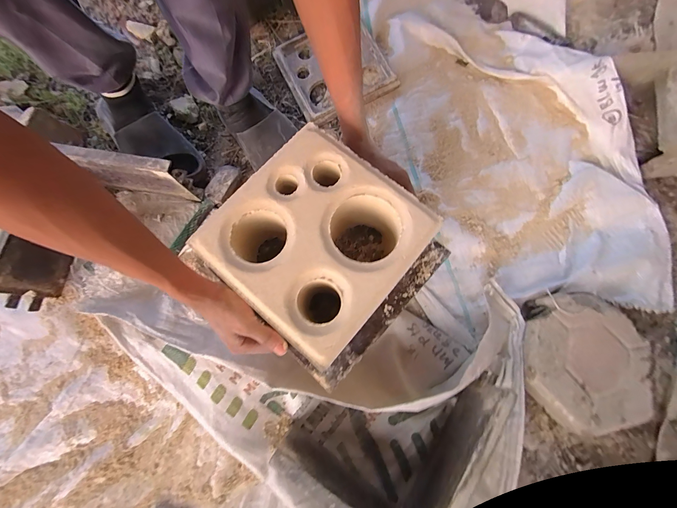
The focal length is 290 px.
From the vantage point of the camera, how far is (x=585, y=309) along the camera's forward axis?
17.04 inches

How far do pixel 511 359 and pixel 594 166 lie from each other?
396mm

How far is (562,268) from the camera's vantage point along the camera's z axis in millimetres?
493

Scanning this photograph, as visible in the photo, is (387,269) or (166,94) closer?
(387,269)

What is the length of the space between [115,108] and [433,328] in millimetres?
661

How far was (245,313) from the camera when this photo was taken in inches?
13.48

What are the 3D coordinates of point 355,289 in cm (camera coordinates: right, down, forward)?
(1.7, 3.5, 28.8)

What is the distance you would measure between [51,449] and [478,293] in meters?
0.714

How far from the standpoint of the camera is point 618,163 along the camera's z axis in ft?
1.725

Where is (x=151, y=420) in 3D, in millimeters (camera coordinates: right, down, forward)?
(-295, 262, 453)

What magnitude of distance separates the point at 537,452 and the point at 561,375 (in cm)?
12.7

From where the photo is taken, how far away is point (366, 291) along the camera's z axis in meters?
0.288

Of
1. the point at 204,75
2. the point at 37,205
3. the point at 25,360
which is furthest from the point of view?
the point at 25,360

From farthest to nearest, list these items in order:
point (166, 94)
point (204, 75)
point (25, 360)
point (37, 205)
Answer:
point (166, 94) → point (25, 360) → point (204, 75) → point (37, 205)

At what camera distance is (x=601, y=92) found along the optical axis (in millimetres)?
493

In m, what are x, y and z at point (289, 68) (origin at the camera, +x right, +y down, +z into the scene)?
(-0.097, -0.371, 0.574)

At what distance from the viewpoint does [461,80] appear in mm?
589

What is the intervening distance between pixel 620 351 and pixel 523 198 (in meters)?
0.280

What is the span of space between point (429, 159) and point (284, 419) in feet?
1.691

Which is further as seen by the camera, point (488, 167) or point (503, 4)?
point (503, 4)

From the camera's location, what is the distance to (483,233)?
0.511m

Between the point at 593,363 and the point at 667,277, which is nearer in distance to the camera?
the point at 593,363

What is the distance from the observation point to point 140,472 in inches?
17.15
